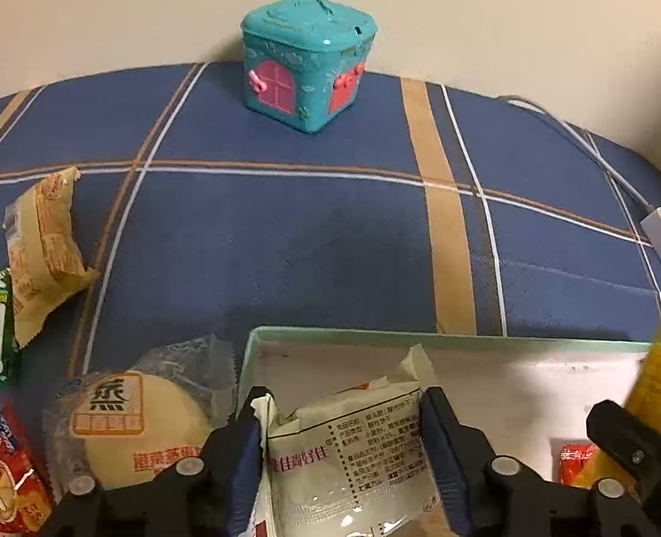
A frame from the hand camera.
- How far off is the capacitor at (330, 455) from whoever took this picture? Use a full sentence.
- There isn't a capacitor in this view.
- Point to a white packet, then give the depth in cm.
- (346, 467), 9.8 centimeters
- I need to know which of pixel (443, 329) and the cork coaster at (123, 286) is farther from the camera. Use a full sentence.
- I can't see the cork coaster here.
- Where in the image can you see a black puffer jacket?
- There isn't a black puffer jacket in this view.
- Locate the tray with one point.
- (249, 352)
